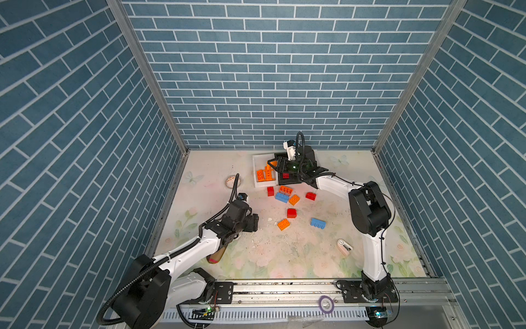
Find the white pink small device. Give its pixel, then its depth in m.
(344, 246), 0.848 m
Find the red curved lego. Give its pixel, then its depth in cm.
(308, 195), 100.5 cm
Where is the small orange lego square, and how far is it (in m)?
(294, 199), 0.993 m
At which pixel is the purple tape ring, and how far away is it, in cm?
(326, 305), 73.0 cm
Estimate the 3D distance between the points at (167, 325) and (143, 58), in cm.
102.4
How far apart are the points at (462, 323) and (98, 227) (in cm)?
128.6
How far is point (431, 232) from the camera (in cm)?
85.1
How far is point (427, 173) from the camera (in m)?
0.866
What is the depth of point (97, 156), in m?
0.646
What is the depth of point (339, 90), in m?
0.972
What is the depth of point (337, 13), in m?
0.739
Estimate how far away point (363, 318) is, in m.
0.707
